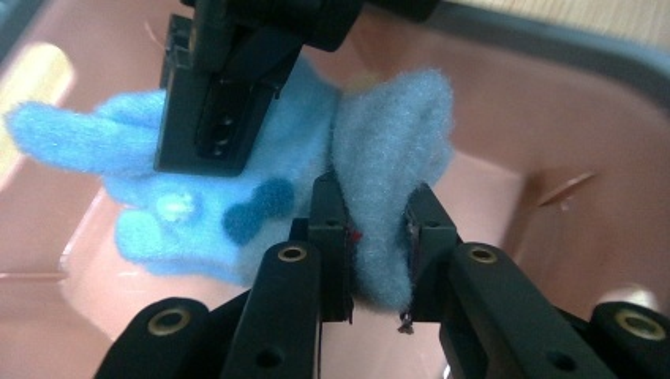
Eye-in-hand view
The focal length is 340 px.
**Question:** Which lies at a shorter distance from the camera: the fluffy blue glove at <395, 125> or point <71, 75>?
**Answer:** The fluffy blue glove at <395, 125>

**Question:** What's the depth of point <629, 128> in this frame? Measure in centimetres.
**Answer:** About 10.4 cm

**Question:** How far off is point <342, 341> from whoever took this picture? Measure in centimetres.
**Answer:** About 16.4 cm

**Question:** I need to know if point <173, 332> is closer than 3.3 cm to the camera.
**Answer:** Nope

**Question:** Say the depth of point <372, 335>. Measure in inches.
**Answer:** About 6.4 in

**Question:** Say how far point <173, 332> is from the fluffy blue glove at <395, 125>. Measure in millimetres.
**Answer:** About 64 mm

